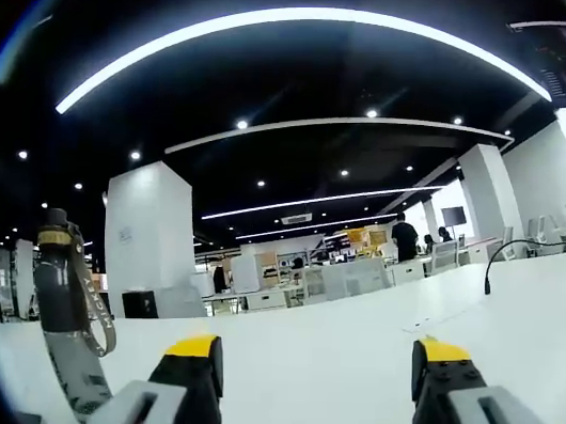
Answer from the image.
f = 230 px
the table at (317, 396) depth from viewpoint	0.20 m.
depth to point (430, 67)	1.89 m.
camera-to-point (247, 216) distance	5.36 m.
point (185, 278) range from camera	2.78 m.
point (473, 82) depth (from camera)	1.89 m.
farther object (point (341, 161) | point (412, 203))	Point (412, 203).
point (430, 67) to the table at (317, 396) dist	3.15 m.
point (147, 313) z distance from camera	1.88 m.
